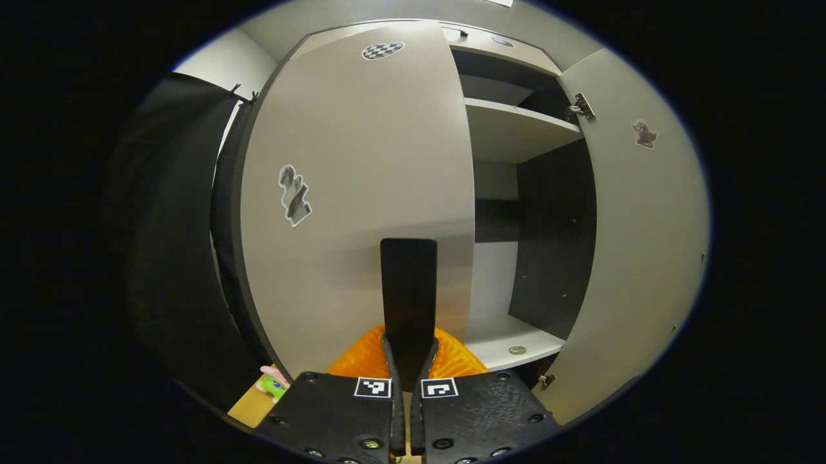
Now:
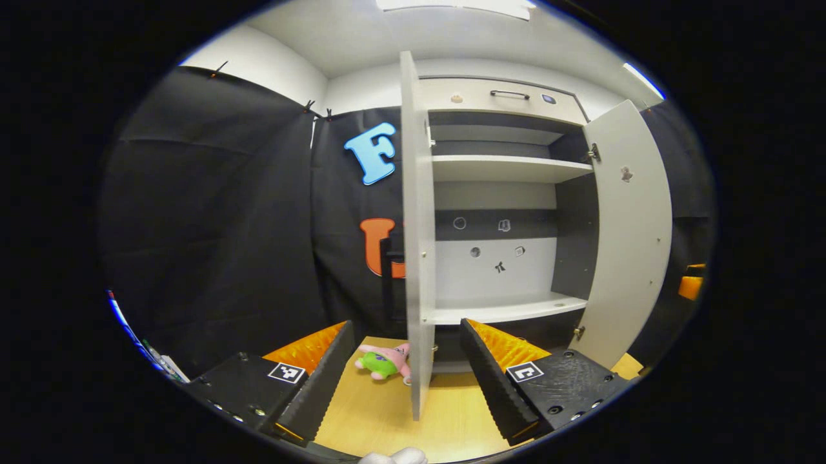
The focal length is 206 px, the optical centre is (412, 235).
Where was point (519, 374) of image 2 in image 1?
on the gripper
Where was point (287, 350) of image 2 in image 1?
on the gripper
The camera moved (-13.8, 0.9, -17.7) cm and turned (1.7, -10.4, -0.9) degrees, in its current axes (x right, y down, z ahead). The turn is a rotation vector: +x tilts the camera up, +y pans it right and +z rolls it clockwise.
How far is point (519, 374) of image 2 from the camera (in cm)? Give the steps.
In image 1: it moves with the camera, so can't triangulate
Depth ≈ 6.0 cm
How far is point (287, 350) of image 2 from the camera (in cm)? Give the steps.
In image 1: it moves with the camera, so can't triangulate
Depth ≈ 8.3 cm
